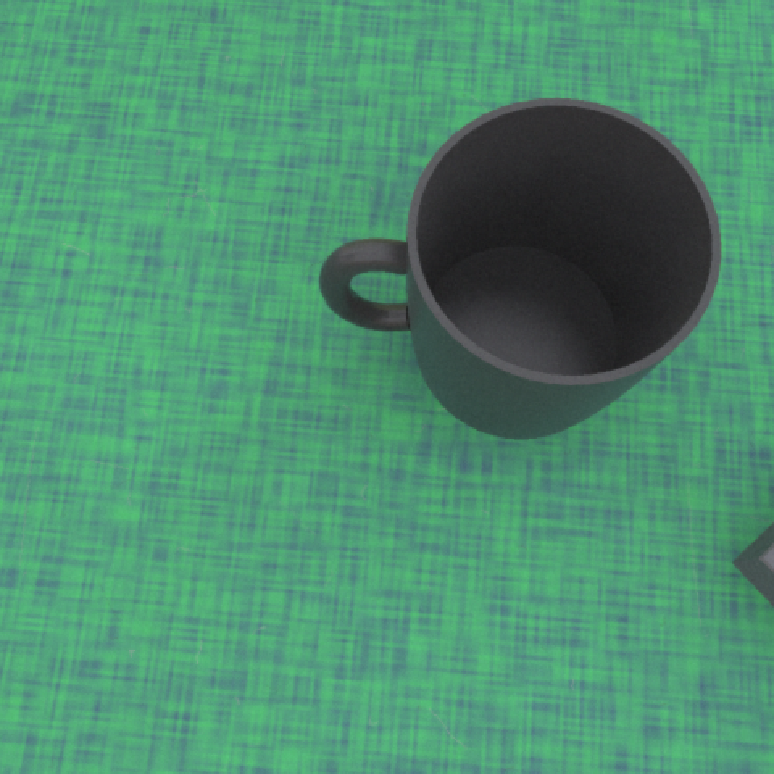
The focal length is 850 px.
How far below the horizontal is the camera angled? 74°
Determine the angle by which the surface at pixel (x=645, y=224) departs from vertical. 2°
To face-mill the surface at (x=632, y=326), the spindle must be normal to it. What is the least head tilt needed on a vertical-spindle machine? 85°
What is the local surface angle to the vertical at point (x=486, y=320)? 90°
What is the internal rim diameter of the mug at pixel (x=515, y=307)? 0.081 m
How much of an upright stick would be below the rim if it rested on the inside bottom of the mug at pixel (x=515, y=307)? 0.085 m
